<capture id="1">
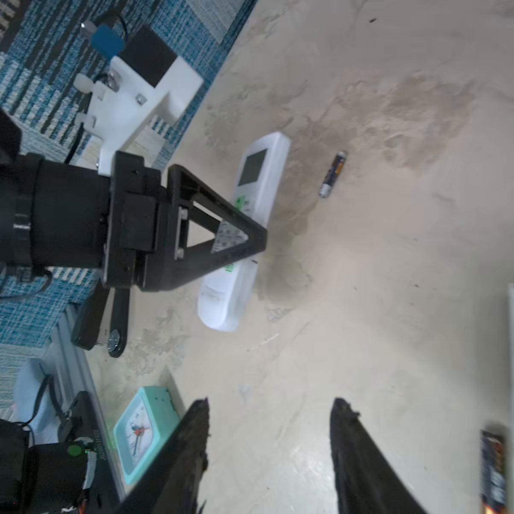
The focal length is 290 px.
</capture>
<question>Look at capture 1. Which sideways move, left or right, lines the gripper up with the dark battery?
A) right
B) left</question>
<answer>A</answer>
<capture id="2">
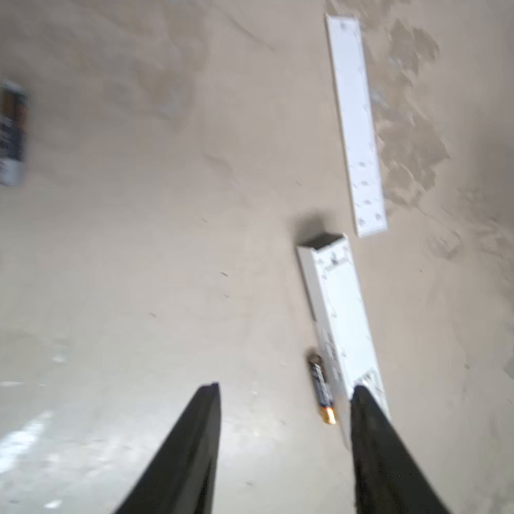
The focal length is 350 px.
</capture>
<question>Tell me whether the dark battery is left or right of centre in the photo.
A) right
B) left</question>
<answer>B</answer>
